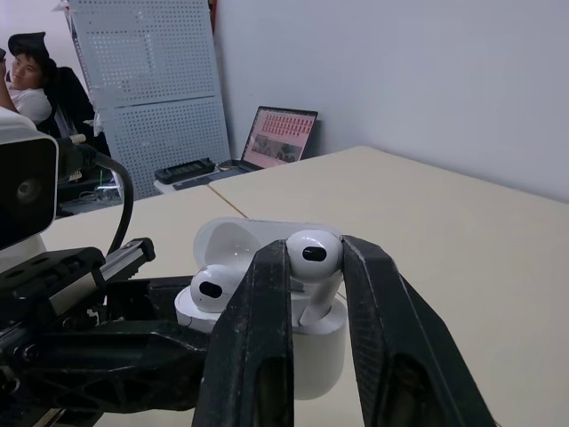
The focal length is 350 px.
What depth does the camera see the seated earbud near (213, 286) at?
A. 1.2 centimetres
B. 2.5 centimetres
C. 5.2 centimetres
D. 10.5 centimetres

D. 10.5 centimetres

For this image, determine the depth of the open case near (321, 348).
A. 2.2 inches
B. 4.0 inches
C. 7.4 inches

B. 4.0 inches

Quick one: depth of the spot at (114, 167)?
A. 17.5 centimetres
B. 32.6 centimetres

A. 17.5 centimetres

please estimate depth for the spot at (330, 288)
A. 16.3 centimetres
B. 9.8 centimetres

B. 9.8 centimetres

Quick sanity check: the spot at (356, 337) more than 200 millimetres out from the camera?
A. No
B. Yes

A. No

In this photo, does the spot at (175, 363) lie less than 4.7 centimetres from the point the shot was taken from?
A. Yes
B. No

B. No

